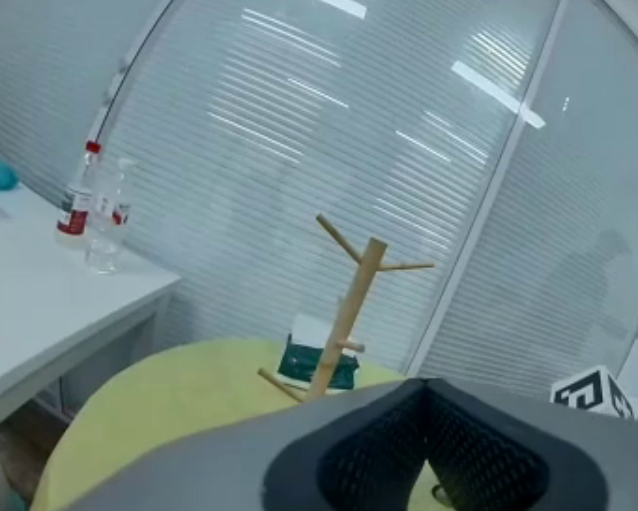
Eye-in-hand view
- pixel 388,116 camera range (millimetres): 693
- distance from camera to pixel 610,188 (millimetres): 652
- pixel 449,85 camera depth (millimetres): 663
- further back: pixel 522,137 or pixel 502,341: pixel 502,341
